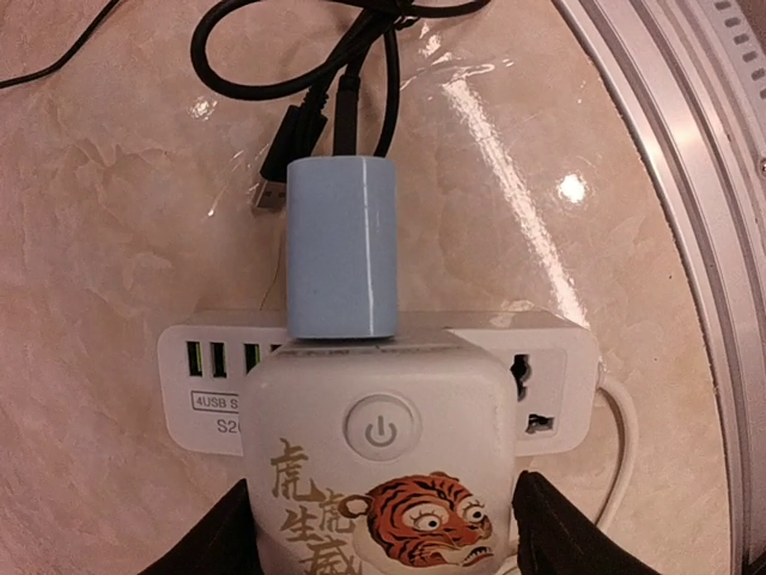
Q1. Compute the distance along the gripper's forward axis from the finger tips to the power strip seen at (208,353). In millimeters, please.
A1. 48

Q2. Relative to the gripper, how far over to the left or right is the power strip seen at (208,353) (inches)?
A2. 2.4 to the left

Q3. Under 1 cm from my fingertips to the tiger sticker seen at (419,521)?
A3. No

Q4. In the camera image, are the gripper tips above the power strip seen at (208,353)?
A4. No

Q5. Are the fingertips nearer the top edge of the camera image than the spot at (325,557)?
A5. Yes

